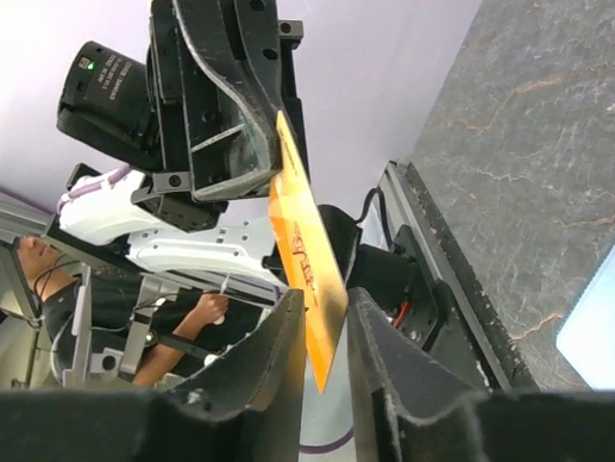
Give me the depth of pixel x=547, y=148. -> Seen from the camera, pixel x=547, y=148 lies at a depth of 38.2 cm.
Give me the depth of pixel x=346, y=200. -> Seen from the camera, pixel x=346, y=200 lies at a depth of 83.3 cm.
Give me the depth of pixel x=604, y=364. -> Seen from the camera, pixel x=604, y=364 lies at a depth of 24.7 cm.
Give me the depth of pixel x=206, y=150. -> Seen from the camera, pixel x=206, y=150 lies at a depth of 24.7 cm.
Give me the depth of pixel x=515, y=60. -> Seen from the camera, pixel x=515, y=60 lies at a depth of 48.6 cm.
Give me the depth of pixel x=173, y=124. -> Seen from the camera, pixel x=173, y=124 lies at a depth of 26.6 cm.
